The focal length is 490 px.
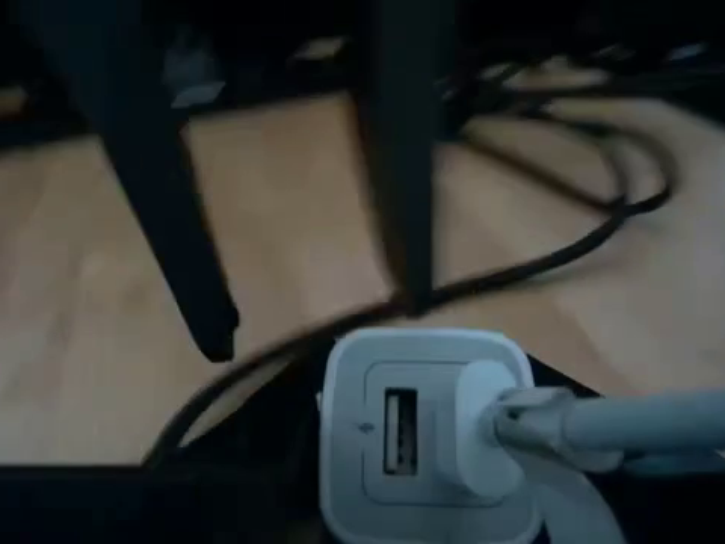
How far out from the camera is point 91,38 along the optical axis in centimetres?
7.9

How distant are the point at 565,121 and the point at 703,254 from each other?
0.642 feet

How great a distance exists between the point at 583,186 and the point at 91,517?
39.2cm

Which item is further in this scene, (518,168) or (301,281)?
(518,168)

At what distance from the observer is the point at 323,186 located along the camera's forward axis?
396 millimetres

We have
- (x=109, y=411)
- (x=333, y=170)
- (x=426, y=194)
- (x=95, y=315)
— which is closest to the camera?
(x=426, y=194)

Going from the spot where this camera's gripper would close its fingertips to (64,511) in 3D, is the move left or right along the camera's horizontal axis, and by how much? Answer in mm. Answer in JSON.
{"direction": "left", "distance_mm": 32}

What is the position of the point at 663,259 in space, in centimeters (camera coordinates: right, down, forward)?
(18.8, -0.8, 30.2)

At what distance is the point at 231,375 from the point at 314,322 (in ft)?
0.177

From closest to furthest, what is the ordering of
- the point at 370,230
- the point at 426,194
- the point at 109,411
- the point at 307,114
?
the point at 426,194 < the point at 109,411 < the point at 370,230 < the point at 307,114

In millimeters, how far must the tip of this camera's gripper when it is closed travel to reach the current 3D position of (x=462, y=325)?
167

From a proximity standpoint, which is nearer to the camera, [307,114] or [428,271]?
[428,271]

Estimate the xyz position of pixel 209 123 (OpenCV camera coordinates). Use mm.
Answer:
(-160, -156, 512)

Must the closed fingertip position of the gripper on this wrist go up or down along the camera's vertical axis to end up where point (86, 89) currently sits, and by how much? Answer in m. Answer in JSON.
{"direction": "up", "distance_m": 0.051}

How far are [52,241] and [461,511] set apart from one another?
374 millimetres

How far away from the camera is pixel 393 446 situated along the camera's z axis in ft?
0.267

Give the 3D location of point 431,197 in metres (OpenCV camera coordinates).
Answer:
(0.014, -0.016, 0.103)

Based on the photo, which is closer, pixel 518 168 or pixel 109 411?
pixel 109 411

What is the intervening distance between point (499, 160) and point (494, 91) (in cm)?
7.7

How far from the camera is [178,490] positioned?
0.112 ft

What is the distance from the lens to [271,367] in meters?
0.253

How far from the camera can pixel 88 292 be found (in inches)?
12.13

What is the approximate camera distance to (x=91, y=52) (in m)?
0.080

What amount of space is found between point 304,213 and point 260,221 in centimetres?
3.3

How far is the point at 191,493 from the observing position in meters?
0.035

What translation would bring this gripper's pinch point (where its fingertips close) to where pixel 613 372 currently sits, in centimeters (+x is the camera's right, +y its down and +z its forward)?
(11.5, 3.0, 13.1)

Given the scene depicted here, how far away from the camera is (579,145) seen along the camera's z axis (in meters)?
0.421
